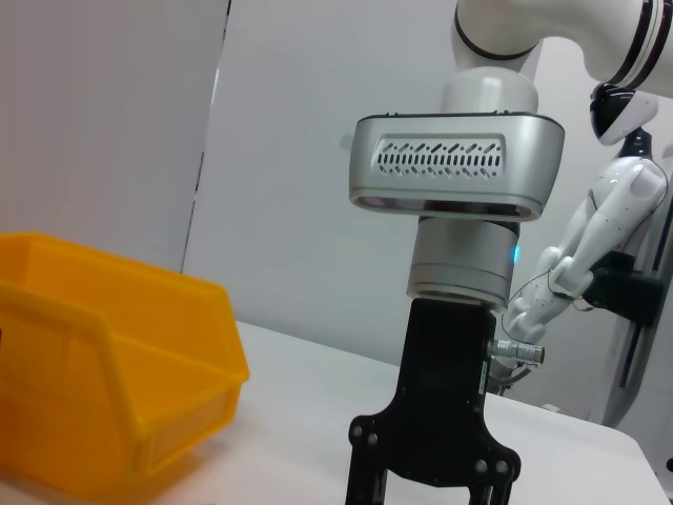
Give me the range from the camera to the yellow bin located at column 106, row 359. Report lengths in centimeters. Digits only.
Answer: 36.2
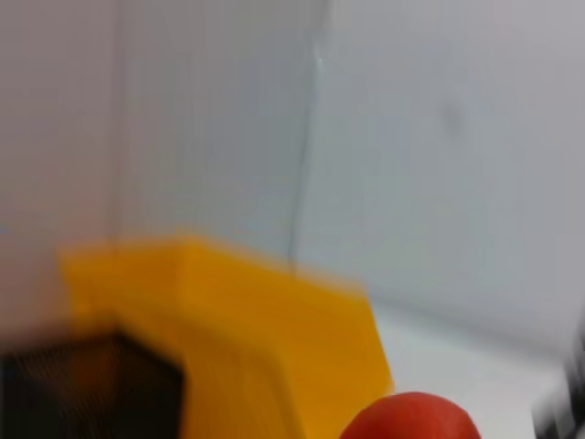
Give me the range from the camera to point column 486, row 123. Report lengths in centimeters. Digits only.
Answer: 74.7
